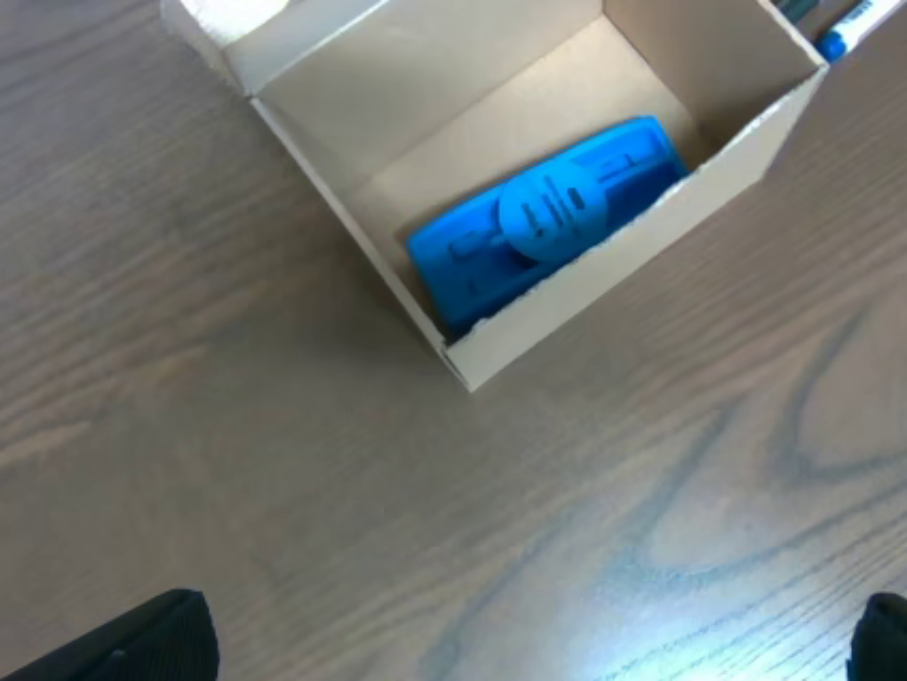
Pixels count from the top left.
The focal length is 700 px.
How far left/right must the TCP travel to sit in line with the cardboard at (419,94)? Looks like 5.4 centimetres left.
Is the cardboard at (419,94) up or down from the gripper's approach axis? The gripper should go up.
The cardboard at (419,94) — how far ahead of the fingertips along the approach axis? 30.6 centimetres more.
